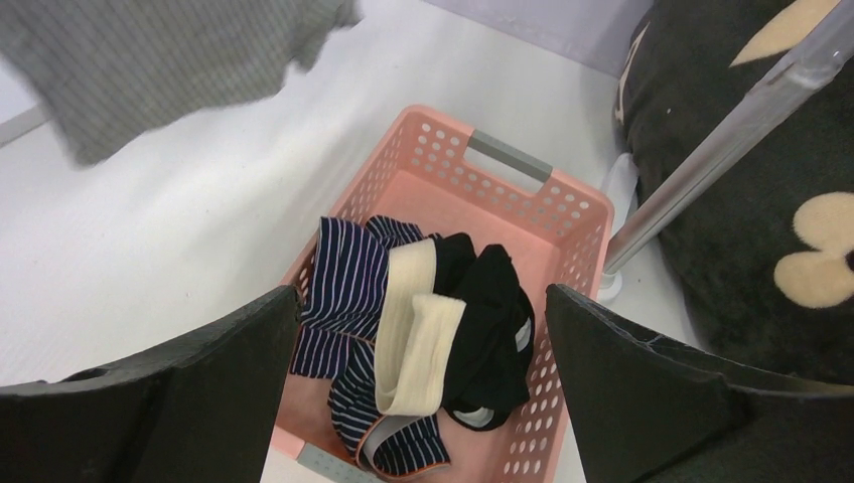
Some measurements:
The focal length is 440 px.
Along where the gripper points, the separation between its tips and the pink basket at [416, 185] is 250 millimetres.
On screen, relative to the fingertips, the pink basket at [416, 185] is higher.
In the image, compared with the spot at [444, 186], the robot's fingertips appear lower.
